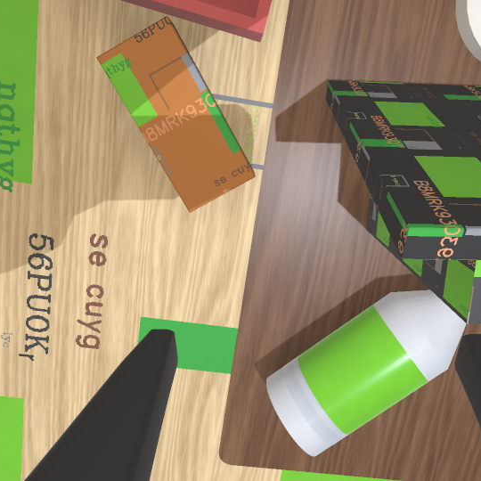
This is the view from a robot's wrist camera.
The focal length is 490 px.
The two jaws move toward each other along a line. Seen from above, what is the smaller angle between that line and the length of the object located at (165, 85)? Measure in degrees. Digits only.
61
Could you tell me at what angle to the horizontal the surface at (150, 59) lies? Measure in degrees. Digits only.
0
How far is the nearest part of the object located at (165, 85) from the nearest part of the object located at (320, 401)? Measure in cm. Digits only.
12.6
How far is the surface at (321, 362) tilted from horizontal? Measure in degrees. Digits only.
67
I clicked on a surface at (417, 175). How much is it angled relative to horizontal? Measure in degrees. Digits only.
72
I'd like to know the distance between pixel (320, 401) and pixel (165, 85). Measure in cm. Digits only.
22.8
